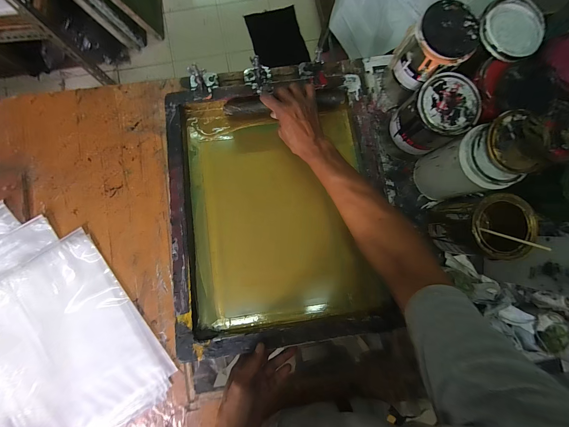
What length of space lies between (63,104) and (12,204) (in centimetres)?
23.6

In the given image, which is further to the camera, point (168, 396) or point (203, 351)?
point (168, 396)

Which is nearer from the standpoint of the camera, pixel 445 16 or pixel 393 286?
pixel 393 286

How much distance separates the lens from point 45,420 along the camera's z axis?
0.474m

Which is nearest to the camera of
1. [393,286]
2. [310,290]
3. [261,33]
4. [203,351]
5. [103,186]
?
[393,286]

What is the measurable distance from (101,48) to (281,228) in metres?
1.653

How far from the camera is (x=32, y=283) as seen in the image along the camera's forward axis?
1.627ft

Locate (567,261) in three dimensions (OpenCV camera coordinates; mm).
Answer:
(438, 75, 380)

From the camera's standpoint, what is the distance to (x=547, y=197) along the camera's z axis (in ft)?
1.452

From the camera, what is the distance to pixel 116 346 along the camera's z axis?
50.2cm

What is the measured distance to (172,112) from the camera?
501 mm

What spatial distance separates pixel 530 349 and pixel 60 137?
1.074 metres

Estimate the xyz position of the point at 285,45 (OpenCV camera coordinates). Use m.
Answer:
(0.009, -0.991, 1.458)

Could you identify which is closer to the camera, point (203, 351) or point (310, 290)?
point (203, 351)

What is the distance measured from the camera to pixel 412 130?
0.442 meters

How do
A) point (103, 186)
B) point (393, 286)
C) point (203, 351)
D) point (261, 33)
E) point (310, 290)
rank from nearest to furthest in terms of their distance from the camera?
point (393, 286), point (203, 351), point (310, 290), point (103, 186), point (261, 33)

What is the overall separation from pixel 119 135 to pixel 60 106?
141 mm

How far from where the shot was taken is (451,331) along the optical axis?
225 millimetres

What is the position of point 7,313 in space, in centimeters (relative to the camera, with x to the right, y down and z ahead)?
(-53.6, 19.4, 47.6)

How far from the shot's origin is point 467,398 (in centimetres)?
18.6

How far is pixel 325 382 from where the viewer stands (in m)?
0.505

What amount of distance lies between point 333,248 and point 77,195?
546 millimetres

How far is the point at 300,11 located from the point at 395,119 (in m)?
1.425
